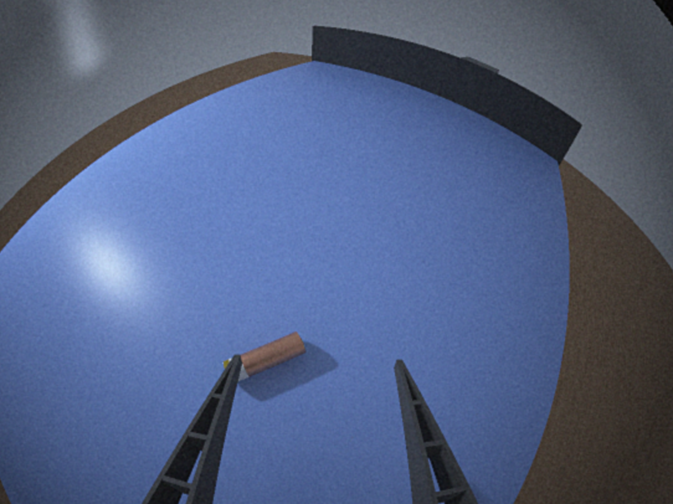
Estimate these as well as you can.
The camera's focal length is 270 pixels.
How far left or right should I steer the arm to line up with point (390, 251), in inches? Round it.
Close to 3 in right.

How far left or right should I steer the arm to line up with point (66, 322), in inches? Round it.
Close to 13 in left.

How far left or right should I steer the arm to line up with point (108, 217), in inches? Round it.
Close to 13 in left.

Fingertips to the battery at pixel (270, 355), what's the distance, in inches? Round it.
Estimated at 4 in.

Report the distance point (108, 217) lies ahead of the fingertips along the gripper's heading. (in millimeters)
Still 225 mm.

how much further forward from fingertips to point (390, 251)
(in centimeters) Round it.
18 cm from the fingertips.

